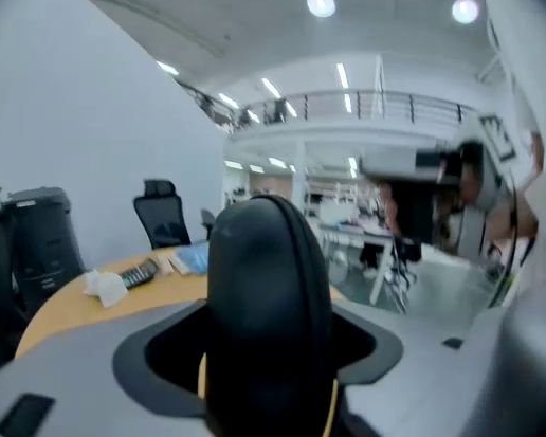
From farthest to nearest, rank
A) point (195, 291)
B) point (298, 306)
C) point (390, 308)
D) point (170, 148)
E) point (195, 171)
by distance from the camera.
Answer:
point (195, 171) → point (170, 148) → point (390, 308) → point (195, 291) → point (298, 306)

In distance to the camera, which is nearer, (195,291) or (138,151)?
(195,291)

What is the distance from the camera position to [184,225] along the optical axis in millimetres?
1407

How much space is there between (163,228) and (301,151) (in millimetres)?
3399

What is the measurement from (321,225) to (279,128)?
3.115 m

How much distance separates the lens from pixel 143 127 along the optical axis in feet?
4.685

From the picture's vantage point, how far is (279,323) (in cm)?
9.2

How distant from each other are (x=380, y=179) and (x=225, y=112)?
5611mm

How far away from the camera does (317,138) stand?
11.299ft

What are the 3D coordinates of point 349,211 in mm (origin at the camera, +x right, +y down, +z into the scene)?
(867, -86, 1716)

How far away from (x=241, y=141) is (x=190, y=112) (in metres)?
2.605

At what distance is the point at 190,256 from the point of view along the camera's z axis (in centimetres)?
59.3

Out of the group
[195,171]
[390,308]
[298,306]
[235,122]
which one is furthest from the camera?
[235,122]

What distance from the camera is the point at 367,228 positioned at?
1.560 metres

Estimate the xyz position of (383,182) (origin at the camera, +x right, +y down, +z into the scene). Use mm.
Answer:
(122, -40, 155)

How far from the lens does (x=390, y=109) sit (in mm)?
3424

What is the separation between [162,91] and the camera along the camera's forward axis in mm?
1469

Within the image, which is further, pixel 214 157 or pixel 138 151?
pixel 214 157

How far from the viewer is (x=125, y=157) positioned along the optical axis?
1.335m

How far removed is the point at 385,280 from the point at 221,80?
23.734 ft

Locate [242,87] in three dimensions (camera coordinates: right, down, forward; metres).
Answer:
(-1.141, -5.228, 5.254)

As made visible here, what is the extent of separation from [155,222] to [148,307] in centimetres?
103.7
